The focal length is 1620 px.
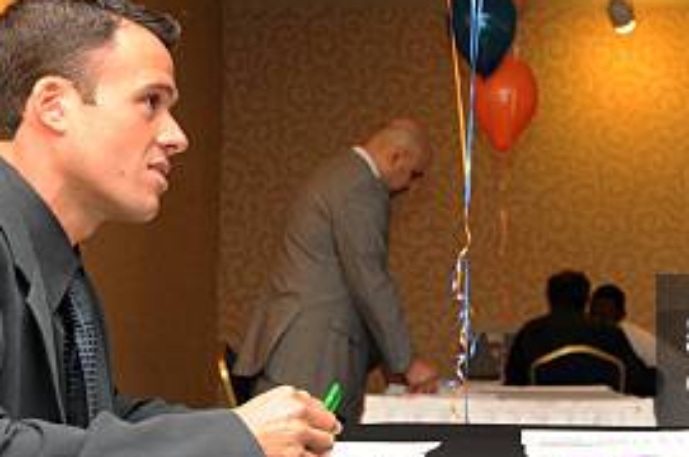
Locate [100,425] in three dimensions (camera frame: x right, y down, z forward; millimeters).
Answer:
(-236, 192, 1618)

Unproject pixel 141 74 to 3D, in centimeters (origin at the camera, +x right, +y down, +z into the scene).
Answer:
(-28, -21, 227)

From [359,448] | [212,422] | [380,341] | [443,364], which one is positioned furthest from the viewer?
[443,364]

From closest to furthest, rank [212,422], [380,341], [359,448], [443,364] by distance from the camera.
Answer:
1. [212,422]
2. [359,448]
3. [380,341]
4. [443,364]

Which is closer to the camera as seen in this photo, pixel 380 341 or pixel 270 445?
pixel 270 445

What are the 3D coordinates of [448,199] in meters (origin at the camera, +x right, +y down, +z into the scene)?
(0.65, -0.18, 10.10)

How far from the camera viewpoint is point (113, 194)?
87.6 inches

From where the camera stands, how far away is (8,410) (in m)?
1.90

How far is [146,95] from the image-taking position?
7.48 feet

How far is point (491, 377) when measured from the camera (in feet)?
26.9

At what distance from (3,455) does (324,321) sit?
16.1 ft

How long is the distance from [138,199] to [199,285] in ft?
24.0

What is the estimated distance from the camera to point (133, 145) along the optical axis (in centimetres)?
225

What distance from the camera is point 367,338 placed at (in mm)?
6713

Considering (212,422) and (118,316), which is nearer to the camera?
(212,422)

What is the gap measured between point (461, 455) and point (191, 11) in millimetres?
7156

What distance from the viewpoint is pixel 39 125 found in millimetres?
2210

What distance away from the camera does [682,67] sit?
394 inches

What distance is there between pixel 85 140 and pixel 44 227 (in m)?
0.15

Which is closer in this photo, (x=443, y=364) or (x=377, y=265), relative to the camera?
(x=377, y=265)

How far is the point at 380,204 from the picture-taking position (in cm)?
646

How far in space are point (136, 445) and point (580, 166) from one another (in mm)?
8649

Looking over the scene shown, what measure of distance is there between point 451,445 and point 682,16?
808 cm
